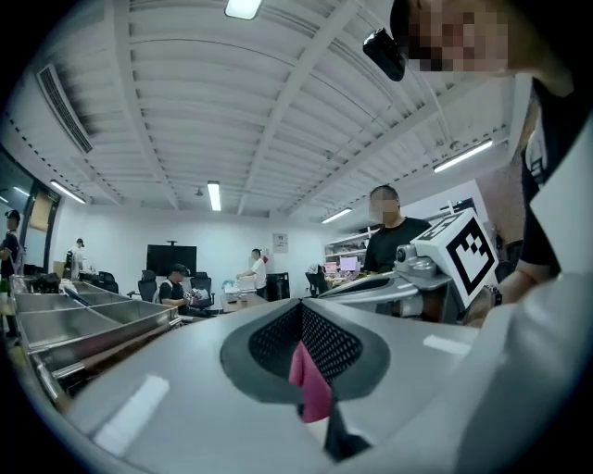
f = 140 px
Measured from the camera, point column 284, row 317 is 85mm away.
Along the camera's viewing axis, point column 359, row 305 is 132mm out.
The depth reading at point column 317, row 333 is 82mm.
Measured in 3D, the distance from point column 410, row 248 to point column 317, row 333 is 175mm.
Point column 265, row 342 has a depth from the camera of 66mm.
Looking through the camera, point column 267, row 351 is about 66mm away.
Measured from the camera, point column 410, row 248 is 168mm away.
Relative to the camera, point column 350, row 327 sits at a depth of 63mm.
